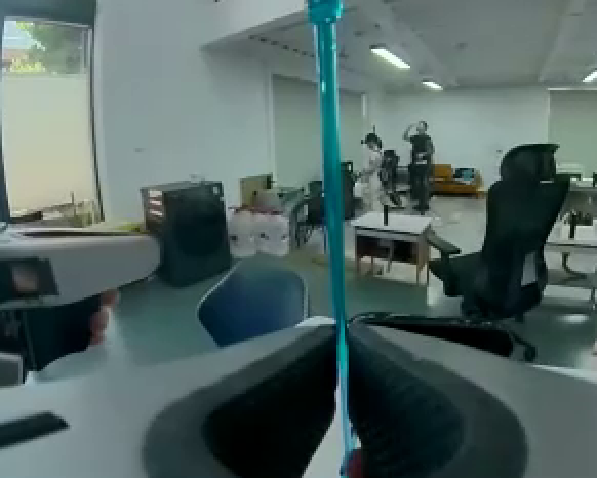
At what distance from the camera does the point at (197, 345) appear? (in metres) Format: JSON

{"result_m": 1.978}

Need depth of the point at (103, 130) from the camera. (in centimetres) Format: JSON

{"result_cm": 255.9}

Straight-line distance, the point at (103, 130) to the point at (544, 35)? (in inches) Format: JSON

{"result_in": 196.7}

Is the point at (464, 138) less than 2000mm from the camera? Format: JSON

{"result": false}

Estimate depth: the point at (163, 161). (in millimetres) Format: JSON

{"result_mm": 3096}

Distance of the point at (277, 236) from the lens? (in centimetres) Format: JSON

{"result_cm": 337.3}

